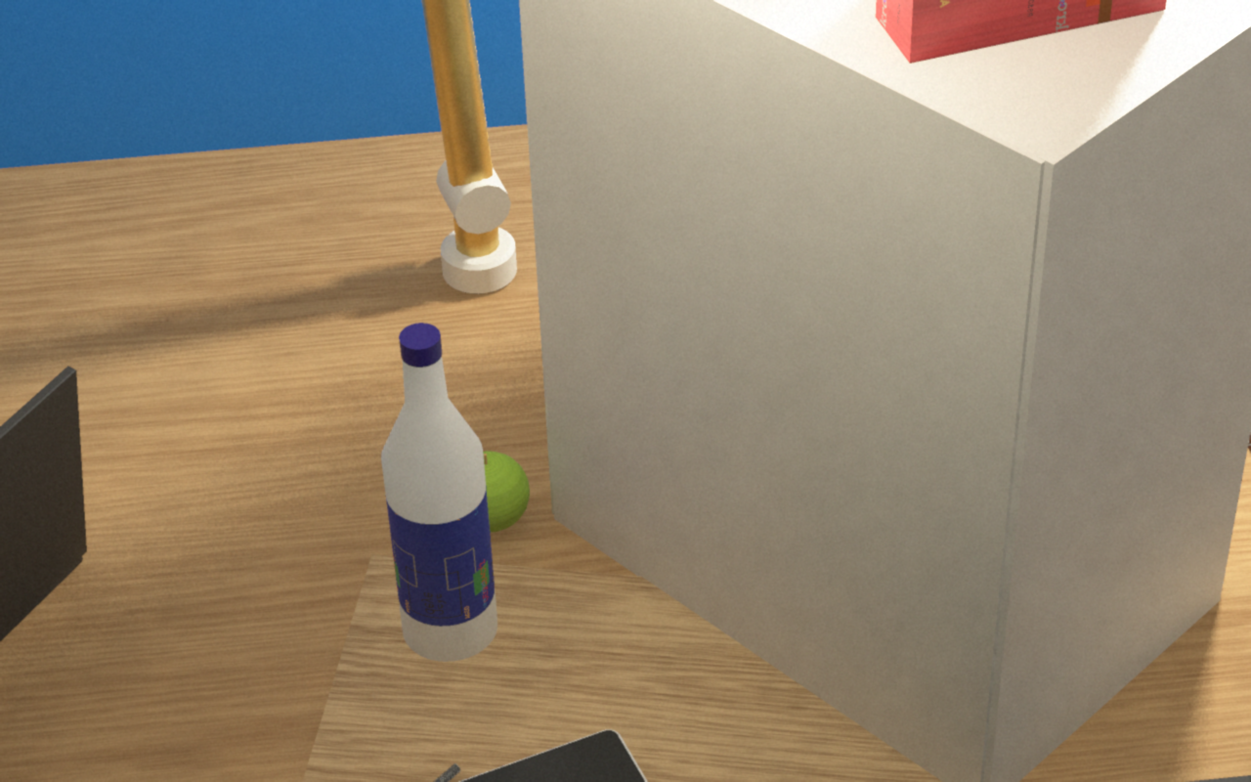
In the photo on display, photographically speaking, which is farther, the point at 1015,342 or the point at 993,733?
the point at 993,733

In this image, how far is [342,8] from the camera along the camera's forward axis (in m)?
2.438

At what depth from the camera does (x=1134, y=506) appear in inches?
71.29

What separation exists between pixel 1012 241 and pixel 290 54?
3.627ft

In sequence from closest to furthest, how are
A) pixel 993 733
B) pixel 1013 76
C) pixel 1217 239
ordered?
1. pixel 1013 76
2. pixel 1217 239
3. pixel 993 733

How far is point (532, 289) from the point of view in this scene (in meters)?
2.348

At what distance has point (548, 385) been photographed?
2.017 m

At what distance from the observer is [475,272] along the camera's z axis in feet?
7.624

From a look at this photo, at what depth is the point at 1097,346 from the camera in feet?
5.394

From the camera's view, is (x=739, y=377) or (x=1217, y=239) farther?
(x=739, y=377)

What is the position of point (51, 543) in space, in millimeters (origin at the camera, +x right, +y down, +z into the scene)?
(-458, 121, 2029)

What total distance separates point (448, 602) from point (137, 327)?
1.741 ft

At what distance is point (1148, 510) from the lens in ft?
6.016

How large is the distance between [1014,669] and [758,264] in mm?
340

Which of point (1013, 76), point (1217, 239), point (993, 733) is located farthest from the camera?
point (993, 733)

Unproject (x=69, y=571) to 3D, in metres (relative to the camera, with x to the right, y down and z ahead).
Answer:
(-0.455, 0.148, 2.080)

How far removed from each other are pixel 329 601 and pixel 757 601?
35.5cm

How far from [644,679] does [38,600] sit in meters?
0.498

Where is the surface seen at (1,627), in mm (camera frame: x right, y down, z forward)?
(-495, 187, 2017)

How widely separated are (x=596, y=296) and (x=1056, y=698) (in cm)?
45.2

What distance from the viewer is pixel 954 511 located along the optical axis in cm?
171.6

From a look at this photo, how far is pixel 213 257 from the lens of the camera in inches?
94.42

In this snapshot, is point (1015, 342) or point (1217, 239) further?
point (1217, 239)
